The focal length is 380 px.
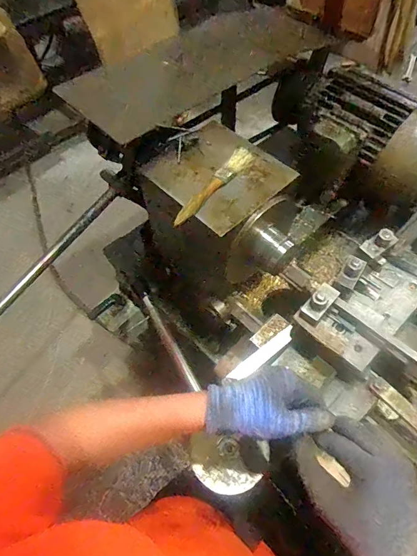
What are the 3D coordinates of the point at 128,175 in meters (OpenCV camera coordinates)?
(-0.133, -0.171, 0.637)

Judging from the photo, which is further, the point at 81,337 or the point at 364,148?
the point at 81,337

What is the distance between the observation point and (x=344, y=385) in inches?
20.94

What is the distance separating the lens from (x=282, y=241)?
1.760 feet

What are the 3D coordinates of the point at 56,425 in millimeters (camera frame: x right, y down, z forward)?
(-152, 148, 382)

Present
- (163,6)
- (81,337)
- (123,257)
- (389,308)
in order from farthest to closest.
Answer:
(163,6) → (81,337) → (123,257) → (389,308)

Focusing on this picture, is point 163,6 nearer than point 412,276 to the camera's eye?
No

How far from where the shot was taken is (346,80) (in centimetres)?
70.3

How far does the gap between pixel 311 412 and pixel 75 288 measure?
1712mm

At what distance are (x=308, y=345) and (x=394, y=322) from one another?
0.390ft

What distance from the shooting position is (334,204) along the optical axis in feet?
2.56

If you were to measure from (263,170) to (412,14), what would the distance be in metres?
0.47

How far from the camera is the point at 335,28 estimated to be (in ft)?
2.68

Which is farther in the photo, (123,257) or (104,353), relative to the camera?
(104,353)

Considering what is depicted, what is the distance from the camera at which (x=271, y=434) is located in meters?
0.36

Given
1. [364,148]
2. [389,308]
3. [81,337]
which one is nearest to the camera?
[389,308]

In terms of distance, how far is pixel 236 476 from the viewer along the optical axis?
450 mm

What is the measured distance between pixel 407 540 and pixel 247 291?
0.41 meters

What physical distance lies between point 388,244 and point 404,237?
0.17 metres

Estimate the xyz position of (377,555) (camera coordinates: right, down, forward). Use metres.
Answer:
(0.135, 0.221, 0.304)

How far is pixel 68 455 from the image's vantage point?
37.3 centimetres

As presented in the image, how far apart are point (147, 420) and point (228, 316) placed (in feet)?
0.86

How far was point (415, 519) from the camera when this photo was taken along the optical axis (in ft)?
1.00
